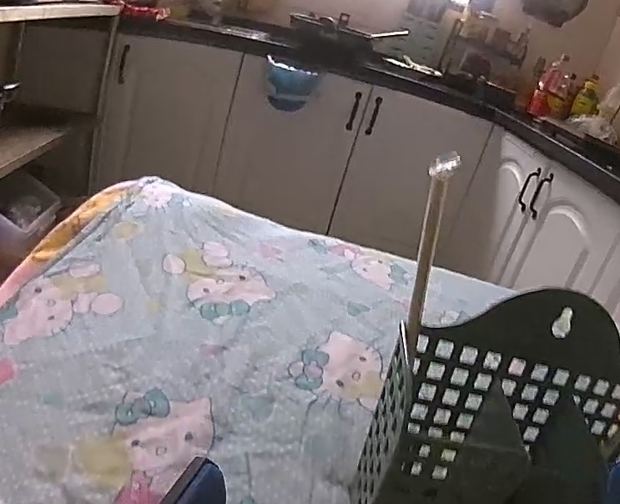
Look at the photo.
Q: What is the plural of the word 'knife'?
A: Knives
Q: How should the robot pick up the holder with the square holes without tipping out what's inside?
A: Grip its rim and keep it upright
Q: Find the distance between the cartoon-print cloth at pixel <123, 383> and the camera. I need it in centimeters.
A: 33.4 centimetres
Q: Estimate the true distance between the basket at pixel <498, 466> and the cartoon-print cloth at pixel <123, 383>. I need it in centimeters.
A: 25.2 centimetres
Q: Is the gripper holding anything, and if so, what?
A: Nothing that can be clearly seen
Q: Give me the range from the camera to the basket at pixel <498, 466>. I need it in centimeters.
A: 20.5 centimetres
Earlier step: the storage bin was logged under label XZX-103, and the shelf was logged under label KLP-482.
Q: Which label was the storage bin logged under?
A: XZX-103
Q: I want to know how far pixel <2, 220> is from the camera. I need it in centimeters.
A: 109.6 centimetres
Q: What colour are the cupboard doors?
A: White
